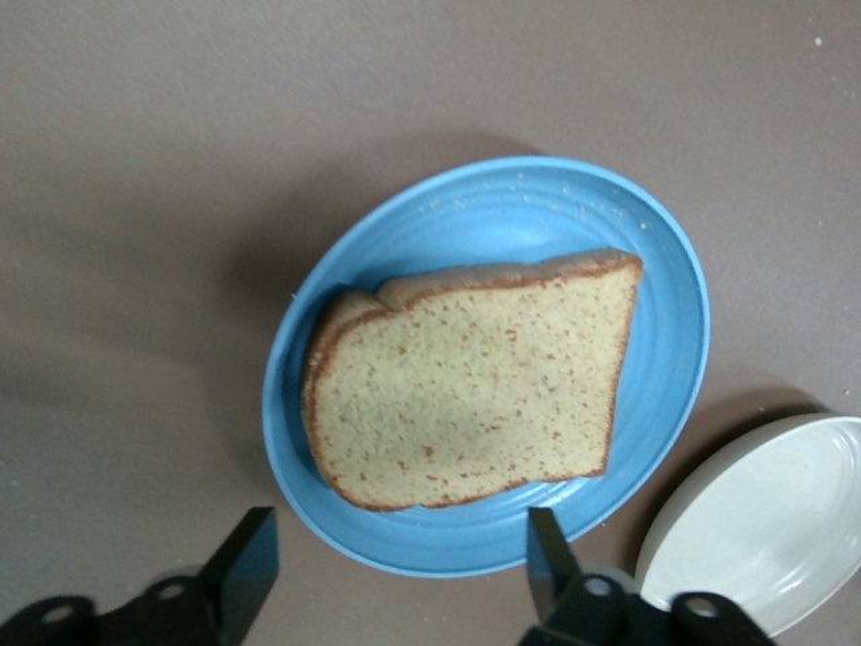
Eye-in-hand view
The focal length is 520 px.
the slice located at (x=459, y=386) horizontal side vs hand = right
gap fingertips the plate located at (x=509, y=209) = 0.12 m
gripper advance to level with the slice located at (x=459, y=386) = 0.05 m
